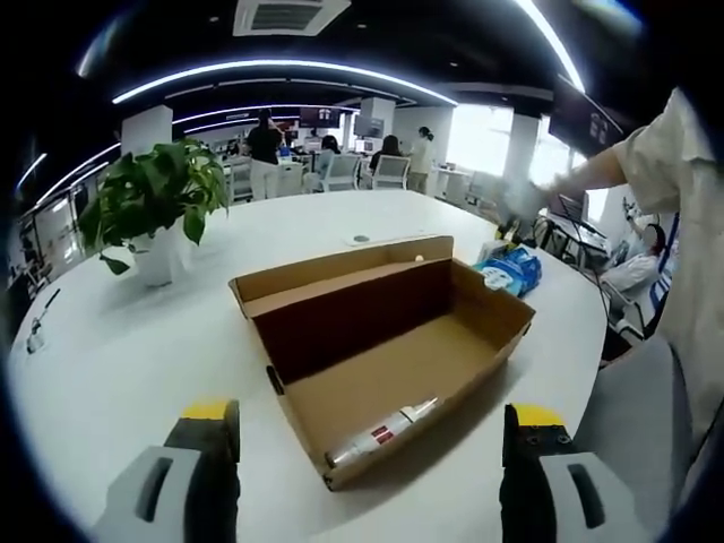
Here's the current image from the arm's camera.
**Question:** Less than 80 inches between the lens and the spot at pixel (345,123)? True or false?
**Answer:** false

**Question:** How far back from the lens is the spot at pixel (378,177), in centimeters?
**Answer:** 269.7 centimeters.

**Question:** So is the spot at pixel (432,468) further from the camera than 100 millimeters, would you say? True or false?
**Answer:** true

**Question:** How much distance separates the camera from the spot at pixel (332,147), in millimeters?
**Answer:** About 2366 millimeters.

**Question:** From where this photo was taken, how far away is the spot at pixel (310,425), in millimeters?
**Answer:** It's about 203 millimeters away.

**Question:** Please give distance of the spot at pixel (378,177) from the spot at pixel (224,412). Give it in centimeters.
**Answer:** I get 301.3 centimeters.

